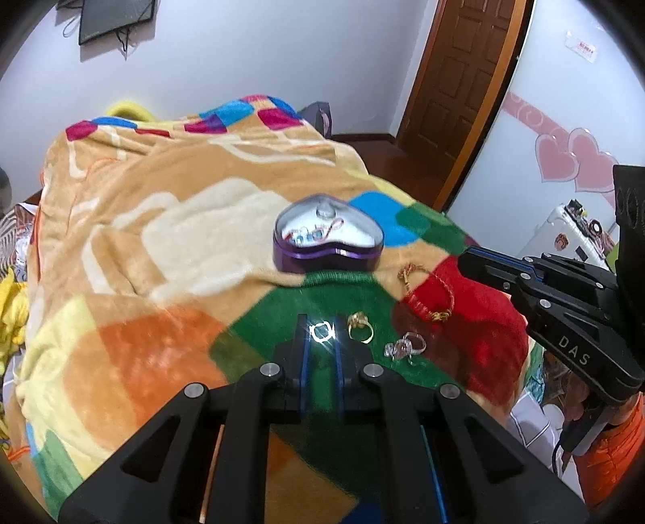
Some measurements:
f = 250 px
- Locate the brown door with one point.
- [463, 80]
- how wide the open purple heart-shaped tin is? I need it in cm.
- About 10.0 cm.
